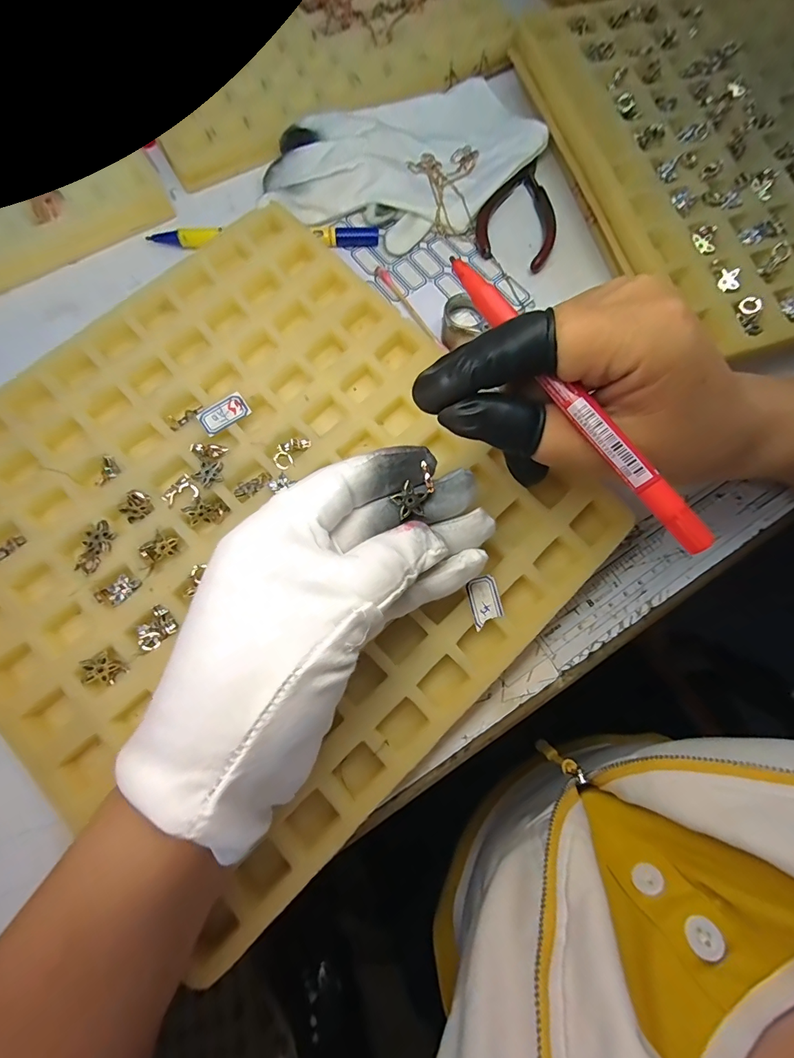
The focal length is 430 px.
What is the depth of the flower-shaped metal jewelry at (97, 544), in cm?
19.6
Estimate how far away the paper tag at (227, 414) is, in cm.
21.6
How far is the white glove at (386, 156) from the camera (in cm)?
26.8
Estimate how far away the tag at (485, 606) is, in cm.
19.4
